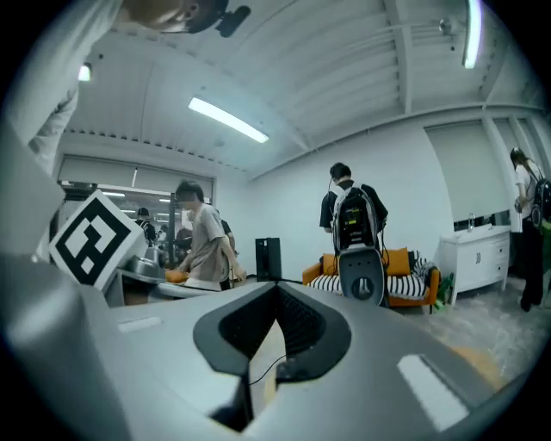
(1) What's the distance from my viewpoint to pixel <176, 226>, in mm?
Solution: 2504 millimeters
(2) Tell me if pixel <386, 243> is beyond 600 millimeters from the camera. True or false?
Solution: true
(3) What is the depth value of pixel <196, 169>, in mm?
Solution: 2614 millimeters
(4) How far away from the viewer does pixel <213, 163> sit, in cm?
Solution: 289.7 centimeters
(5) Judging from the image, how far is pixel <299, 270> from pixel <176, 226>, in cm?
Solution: 285.9 centimeters
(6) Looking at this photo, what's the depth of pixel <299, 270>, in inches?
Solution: 101.4 inches
